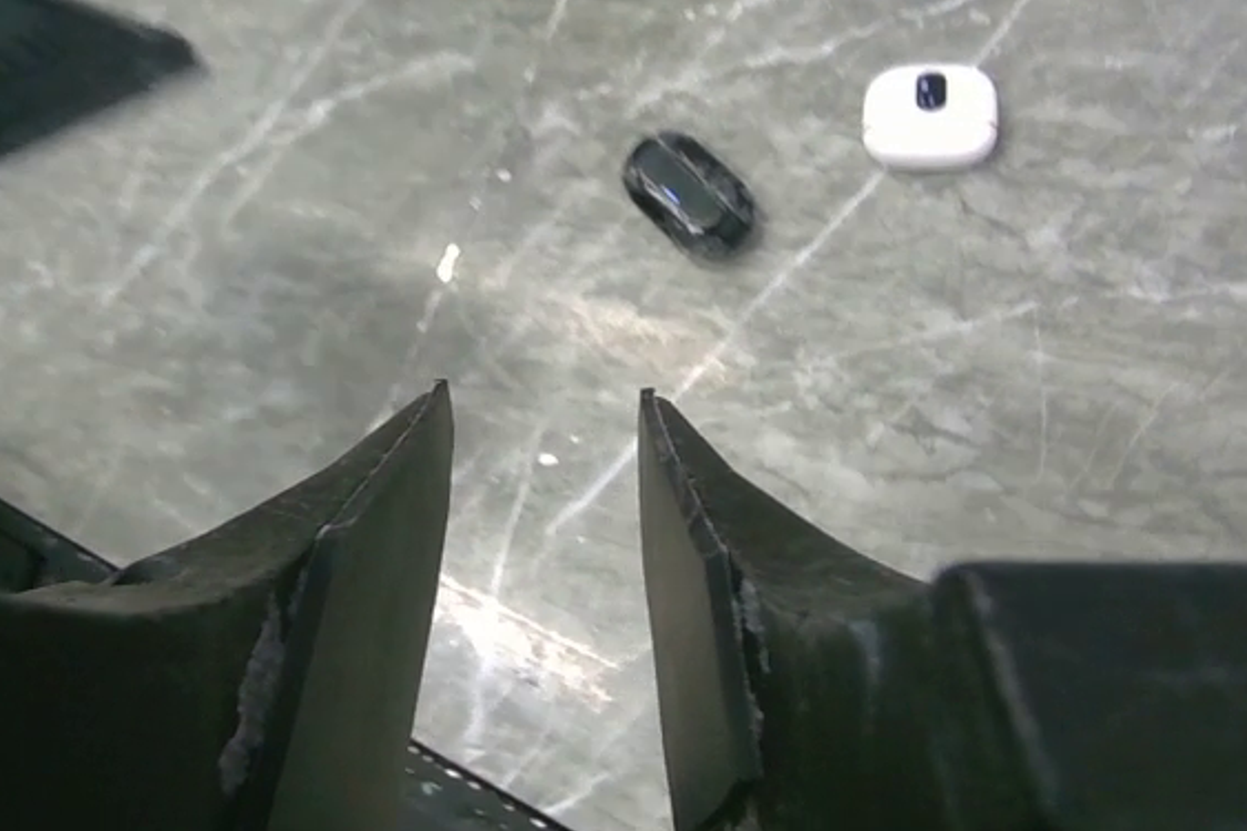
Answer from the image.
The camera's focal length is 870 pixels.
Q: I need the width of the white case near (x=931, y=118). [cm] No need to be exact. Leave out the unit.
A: 5
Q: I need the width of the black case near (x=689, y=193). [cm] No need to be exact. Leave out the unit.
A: 4
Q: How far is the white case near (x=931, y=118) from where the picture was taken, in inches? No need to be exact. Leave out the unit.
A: 14
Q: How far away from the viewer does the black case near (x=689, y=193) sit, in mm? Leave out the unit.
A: 378
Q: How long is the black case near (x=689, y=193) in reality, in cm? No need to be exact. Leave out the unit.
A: 6
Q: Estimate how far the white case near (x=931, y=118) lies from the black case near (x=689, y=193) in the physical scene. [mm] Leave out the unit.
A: 104
